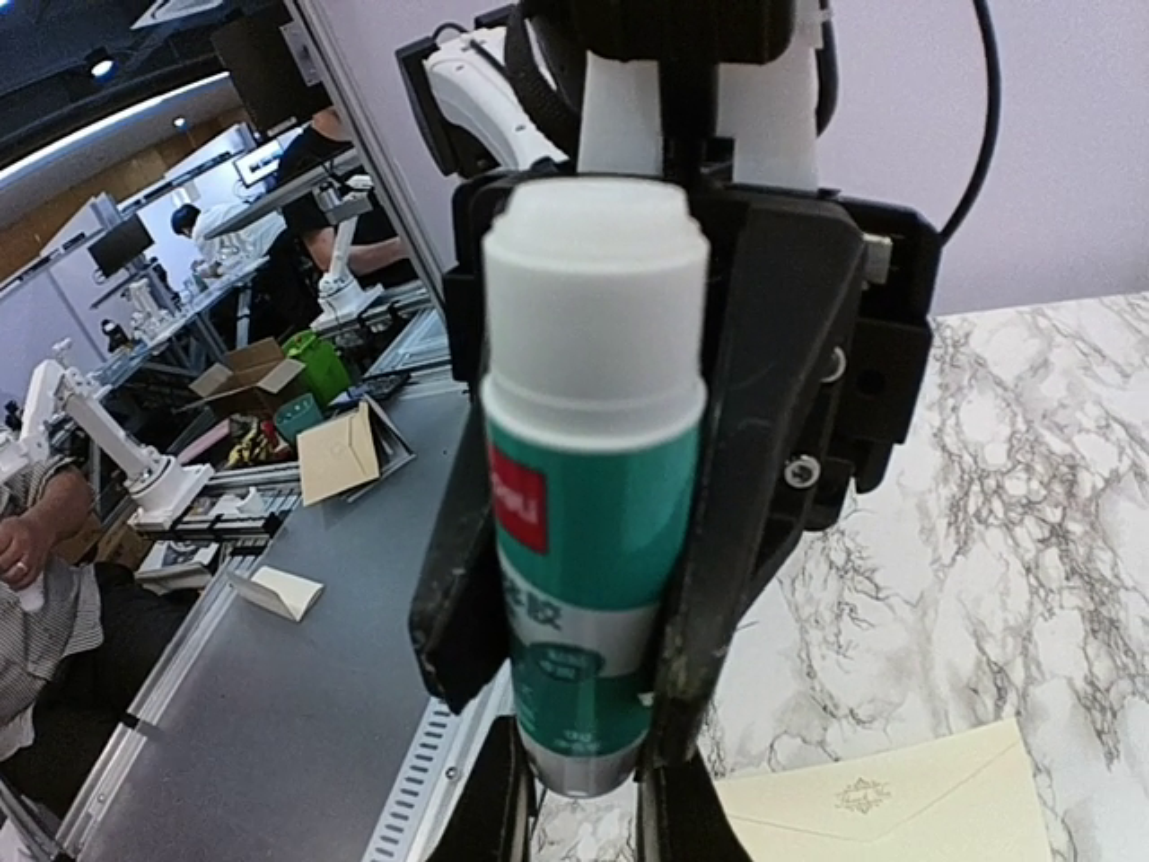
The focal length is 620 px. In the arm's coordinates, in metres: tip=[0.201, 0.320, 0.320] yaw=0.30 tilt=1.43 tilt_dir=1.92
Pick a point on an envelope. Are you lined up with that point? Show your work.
Envelope: pixel (956, 798)
Going straight down, the gripper lands at: (566, 740)
Error right in the picture ≈ 0.144 m
Error up in the picture ≈ 0.050 m, ignoring height (the point only appears below the landing spot because of the viewpoint)
Picture right, in the arm's axes = (cos(yaw), sin(yaw)) = (cos(0.30), sin(0.30)) = (0.955, 0.296)
Picture up, in the arm's axes = (-sin(yaw), cos(yaw)) = (-0.296, 0.955)
Move = error right × picture right + error up × picture up = 0.144 × (0.955, 0.296) + 0.050 × (-0.296, 0.955) = (0.123, 0.090) m
New position = tip + move = (0.201, 0.320) + (0.123, 0.090) = (0.324, 0.410) m
Length of the move = √(0.123² + 0.090²) = 0.152 m
Lined up (within 0.02 m)? 0.152 ≥ 0.02, so no
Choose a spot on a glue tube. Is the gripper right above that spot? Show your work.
Glue tube: pixel (596, 261)
Going straight down, the gripper lands at: (566, 740)
Error right in the picture ≈ 0.028 m
Error up in the picture ≈ -0.008 m, ignoring height (the point only appears above the landing spot because of the viewpoint)
Picture right, in the arm's axes = (cos(yaw), sin(yaw)) = (cos(0.30), sin(0.30)) = (0.955, 0.296)
Picture up, in the arm's axes = (-sin(yaw), cos(yaw)) = (-0.296, 0.955)
Move = error right × picture right + error up × picture up = 0.028 × (0.955, 0.296) + (-0.008) × (-0.296, 0.955) = (0.029, 0.001) m
New position = tip + move = (0.201, 0.320) + (0.029, 0.001) = (0.230, 0.321) m
Length of the move = √(0.029² + 0.001²) = 0.029 m
Lined up (within 0.02 m)? 0.029 ≥ 0.02, so no
